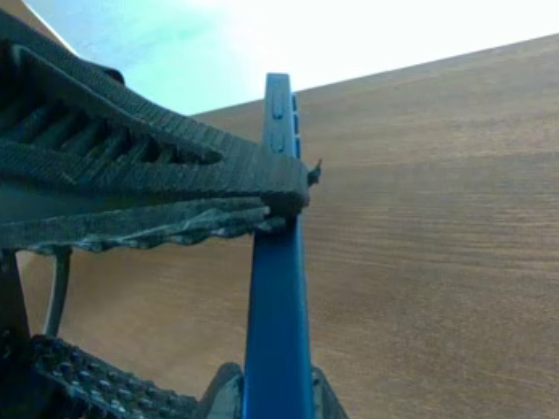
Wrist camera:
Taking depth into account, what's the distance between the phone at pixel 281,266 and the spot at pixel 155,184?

approx. 2.7cm

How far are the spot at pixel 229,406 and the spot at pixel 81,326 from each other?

approx. 55.5cm

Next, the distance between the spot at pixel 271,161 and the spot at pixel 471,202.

approx. 31.1cm

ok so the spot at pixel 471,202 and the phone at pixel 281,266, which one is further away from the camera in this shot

the spot at pixel 471,202

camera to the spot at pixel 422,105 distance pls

approx. 49.3cm

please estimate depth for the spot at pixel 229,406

approx. 7.5cm

